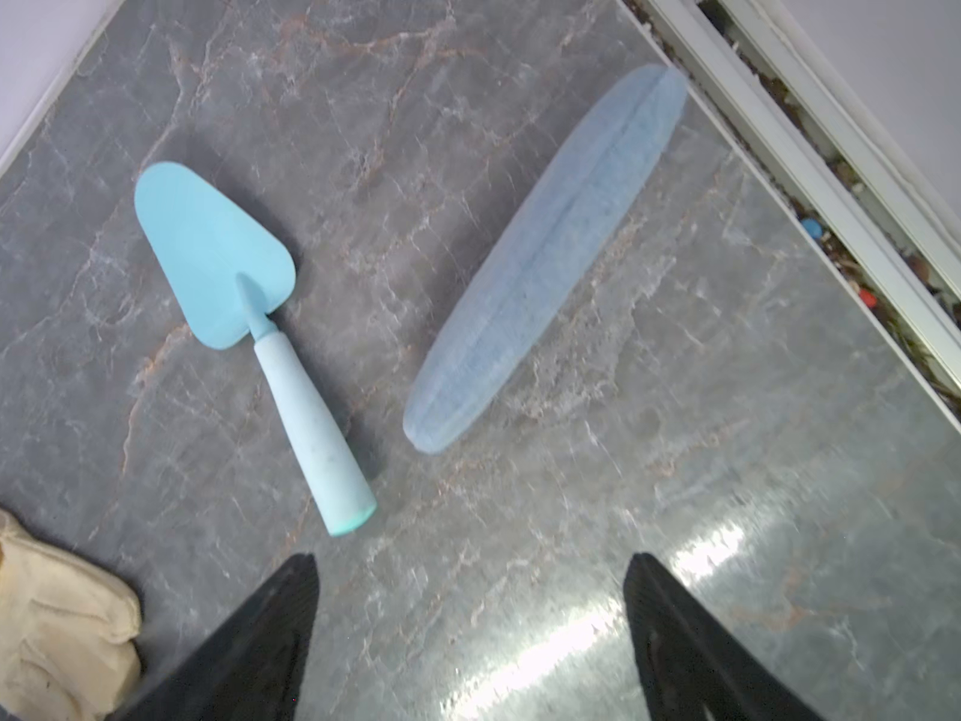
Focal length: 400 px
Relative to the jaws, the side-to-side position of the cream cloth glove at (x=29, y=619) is 29.8 centimeters left.
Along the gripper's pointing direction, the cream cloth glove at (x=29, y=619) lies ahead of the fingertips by 10.5 centimeters.
